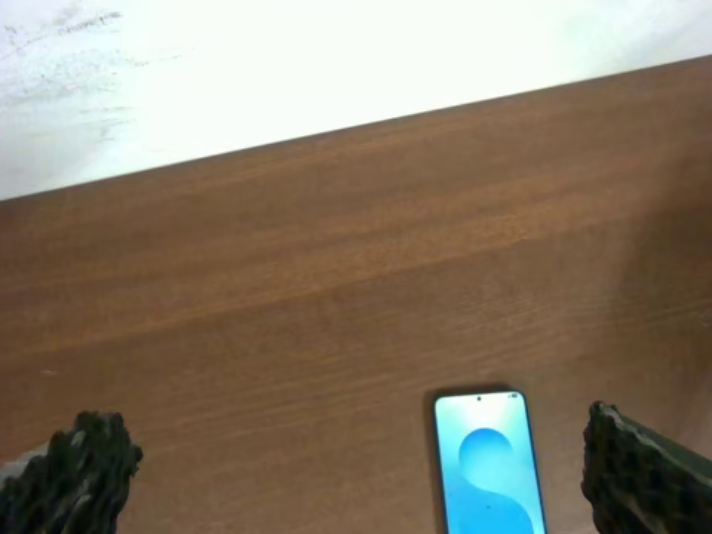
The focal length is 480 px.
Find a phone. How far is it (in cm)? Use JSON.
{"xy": [484, 429], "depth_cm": 38.0}
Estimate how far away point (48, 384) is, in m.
0.39
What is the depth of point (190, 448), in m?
0.38
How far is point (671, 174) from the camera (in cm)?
45.7
